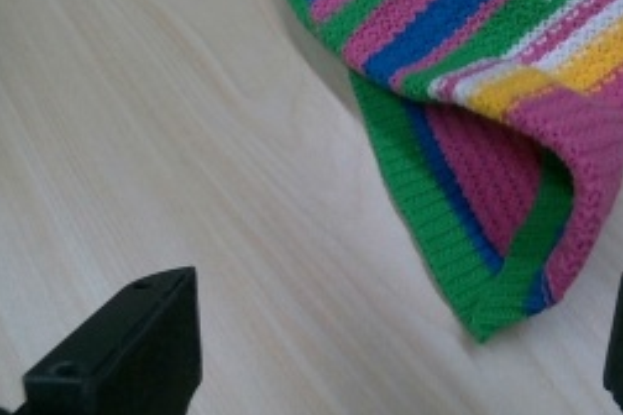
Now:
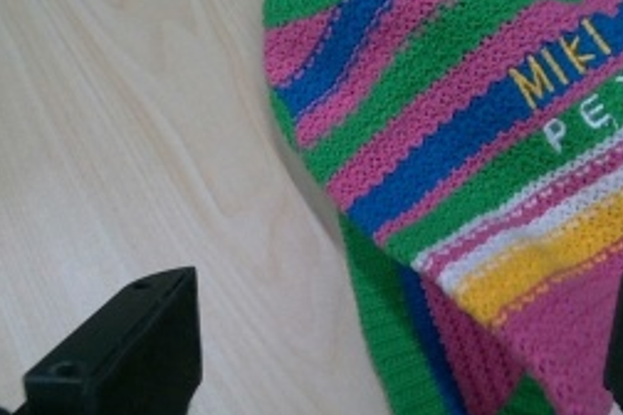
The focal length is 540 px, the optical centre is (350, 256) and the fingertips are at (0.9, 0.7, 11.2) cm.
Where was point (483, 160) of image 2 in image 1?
[482, 18]
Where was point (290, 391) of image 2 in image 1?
[319, 237]
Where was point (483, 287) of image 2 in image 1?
[494, 89]
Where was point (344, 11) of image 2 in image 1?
out of view
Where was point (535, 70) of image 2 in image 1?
out of view
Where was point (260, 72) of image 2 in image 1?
out of view
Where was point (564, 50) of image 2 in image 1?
out of view
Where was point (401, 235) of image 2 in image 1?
[414, 75]
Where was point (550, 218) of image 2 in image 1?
[546, 62]
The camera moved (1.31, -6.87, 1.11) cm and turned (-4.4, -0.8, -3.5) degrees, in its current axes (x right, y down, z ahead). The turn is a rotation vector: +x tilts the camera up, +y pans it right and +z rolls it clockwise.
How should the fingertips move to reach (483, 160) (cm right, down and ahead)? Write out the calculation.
Match in image 1: (482, 18)
Lens distortion: small
Without the rotation = (482, 18) rotated by (4.4, 0.8, 3.5) degrees = (511, -25)
Parallax in y = -25 - 160 = -185 px
Pixels from centre = -25 - 256 = -281 px
Depth = (focal length * move down - pixels from centre * move ahead) / parallax = (540 * (-6.87) - (-281) * 1.11) / (-185) = (-3709.8 - (-311.91)) / (-185) = -3397.89 / (-185) = 18.4 cm
Right of the camera = (x - centre x) * depth / focal length = (483 - 350) * 18.4 / 540 = 4.5 cm
Down from the camera = (y - centre y) * depth / focal length = (160 - 256) * 18.4 / 540 = -3.3 cm
From the fingertips = (right, down, depth) - fingertips = (4.5, -3.3, 18.4) - (0.9, 0.7, 11.2) = (3.6, -4.0, 7.2) cm
Between the fingers? no
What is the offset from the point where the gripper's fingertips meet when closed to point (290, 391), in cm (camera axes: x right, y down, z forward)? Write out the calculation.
Match in image 1: (319, 237)
Lens distortion: small
Without the rotation = (319, 237) rotated by (4.4, 0.8, 3.5) degrees = (329, 194)
Parallax in y = 194 - 391 = -197 px
Pixels from centre = 194 - 256 = -62 px
Depth = (focal length * move down - pixels from centre * move ahead) / parallax = (540 * (-6.87) - (-62) * 1.11) / (-197) = (-3709.8 - (-68.82)) / (-197) = -3640.98 / (-197) = 18.5 cm
Right of the camera = (x - centre x) * depth / focal length = (290 - 350) * 18.5 / 540 = -2.1 cm
Down from the camera = (y - centre y) * depth / focal length = (391 - 256) * 18.5 / 540 = 4.6 cm
From the fingertips = (right, down, depth) - fingertips = (-2.1, 4.6, 18.5) - (0.9, 0.7, 11.2) = (-3.0, 3.9, 7.3) cm
Between the fingers? no
